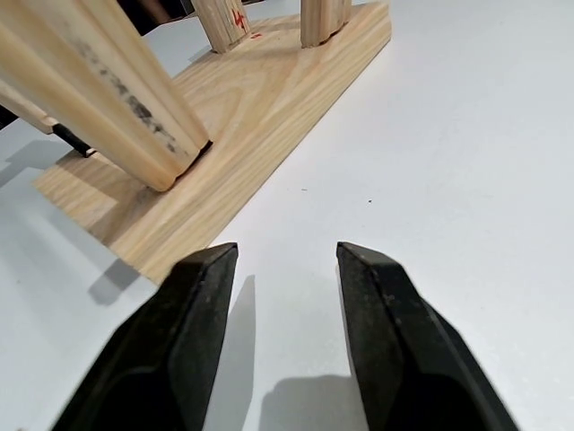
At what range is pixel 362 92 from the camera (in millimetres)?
189

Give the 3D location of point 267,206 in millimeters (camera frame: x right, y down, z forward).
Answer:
(-10, -14, 148)

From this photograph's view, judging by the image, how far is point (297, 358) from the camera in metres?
0.094

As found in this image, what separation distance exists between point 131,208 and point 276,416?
0.377 ft

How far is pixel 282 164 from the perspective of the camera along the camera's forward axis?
0.544 ft

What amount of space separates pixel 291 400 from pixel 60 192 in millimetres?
196

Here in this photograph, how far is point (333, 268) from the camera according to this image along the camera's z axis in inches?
4.49

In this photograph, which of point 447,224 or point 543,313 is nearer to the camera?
point 543,313

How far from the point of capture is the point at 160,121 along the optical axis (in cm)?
12.1

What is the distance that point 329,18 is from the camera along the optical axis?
0.629 ft

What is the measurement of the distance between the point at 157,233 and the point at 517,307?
0.138 meters

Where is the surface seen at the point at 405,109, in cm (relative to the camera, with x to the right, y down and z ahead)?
(7.2, -7.3, 16.3)

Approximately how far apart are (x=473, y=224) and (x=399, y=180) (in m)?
0.038

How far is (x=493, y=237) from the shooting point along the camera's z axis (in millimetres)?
104

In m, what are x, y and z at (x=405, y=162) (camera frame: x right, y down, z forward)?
(0.061, -0.035, 0.139)

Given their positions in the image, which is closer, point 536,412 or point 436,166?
point 536,412

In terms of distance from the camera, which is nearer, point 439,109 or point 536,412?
point 536,412

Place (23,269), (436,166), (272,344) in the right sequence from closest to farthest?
(272,344)
(436,166)
(23,269)

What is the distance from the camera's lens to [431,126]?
0.488ft

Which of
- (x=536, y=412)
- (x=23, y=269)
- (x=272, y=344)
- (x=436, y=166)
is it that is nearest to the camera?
(x=536, y=412)

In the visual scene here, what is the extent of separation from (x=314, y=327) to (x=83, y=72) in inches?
4.75

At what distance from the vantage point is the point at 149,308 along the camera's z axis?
6.2 centimetres
